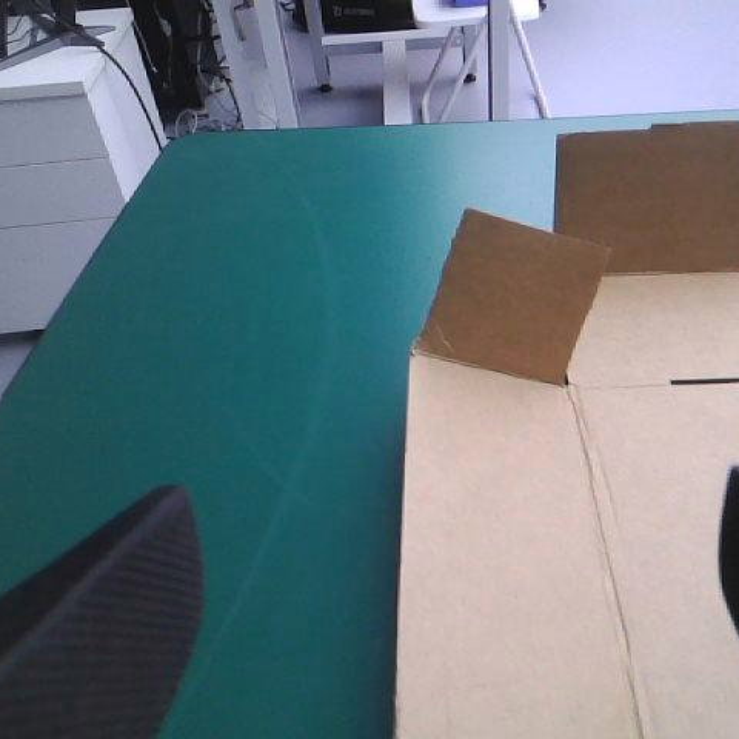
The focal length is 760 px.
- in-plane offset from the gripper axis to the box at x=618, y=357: 0.11 metres to the right; 0.11 metres down
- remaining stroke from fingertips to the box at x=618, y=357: 0.34 metres
